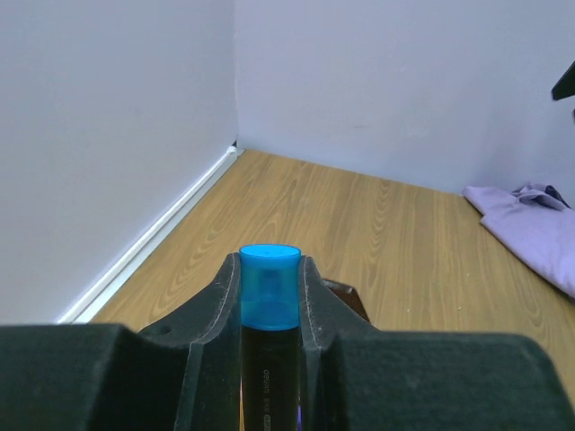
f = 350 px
Please determine how far apart point (132, 178) and point (213, 196) are. Measure in cm. Just the number.
Answer: 15.5
How far apart, point to point, are point (130, 81) and point (268, 252) (cm)? Just the number.
Answer: 40.9
Give the depth of point (213, 256) relative to the camera. Measure in cm. Just the number.
Answer: 50.3
depth from camera for point (213, 196)
Measure in cm. Just the number.
Answer: 61.3
distance from camera to point (132, 178) (cm)? Just the number.
Answer: 48.3
Please estimate how far point (176, 18) lies from point (124, 287). Measure in cm. Just the number.
Answer: 37.6
Can you tell me whether point (124, 287) or point (268, 252) is closer to the camera?
Answer: point (268, 252)
Give me the depth of point (130, 81). Measure in cm. Just the number.
Answer: 43.6
